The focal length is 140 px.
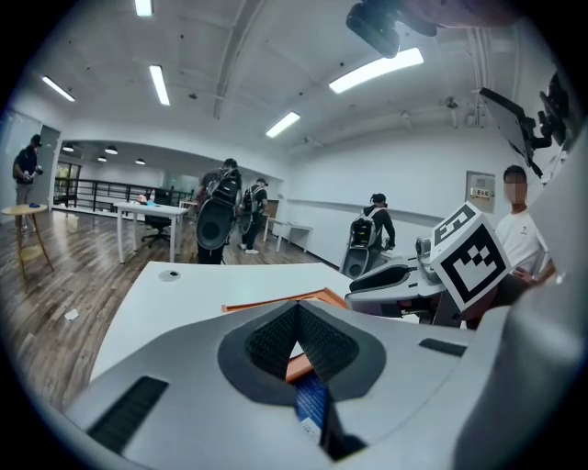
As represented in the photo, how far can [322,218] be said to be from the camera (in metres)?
3.471

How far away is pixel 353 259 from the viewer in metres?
1.727

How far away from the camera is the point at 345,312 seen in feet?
0.263

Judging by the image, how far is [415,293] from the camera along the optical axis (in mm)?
107

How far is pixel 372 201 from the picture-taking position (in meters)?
1.822

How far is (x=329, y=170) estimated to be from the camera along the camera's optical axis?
3.288 meters

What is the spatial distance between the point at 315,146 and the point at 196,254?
3.997 meters

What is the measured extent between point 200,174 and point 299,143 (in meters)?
3.255

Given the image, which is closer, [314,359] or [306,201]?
[314,359]

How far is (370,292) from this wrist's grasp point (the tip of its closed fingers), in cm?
9.2

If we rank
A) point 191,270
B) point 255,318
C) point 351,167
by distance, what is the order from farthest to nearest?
1. point 351,167
2. point 191,270
3. point 255,318

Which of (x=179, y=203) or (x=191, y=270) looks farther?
(x=179, y=203)

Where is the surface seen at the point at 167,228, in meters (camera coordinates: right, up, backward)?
(-2.706, 0.111, -2.298)

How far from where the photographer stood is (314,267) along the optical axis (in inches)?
27.05

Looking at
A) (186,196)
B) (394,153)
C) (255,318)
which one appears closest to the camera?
(255,318)

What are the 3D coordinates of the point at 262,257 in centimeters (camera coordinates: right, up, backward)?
(-70.1, -49.3, -276.1)

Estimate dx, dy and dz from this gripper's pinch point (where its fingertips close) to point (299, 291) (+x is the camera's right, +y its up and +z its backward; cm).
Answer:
(0.0, -13.6, -32.3)

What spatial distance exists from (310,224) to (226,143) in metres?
3.400

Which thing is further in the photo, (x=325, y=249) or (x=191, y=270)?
(x=325, y=249)

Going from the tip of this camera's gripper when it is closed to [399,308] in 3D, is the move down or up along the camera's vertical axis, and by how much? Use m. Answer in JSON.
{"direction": "down", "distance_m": 0.026}

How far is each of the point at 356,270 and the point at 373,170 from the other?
1.989 m

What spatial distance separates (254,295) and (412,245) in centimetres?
243.8

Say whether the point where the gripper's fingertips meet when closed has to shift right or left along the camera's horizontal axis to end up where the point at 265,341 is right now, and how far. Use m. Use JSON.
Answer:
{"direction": "left", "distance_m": 0.025}

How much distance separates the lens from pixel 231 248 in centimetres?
283.0

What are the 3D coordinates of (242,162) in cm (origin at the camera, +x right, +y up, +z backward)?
(-167.0, 216.2, -382.6)

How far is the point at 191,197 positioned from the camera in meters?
3.892

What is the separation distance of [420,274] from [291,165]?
5.178 m
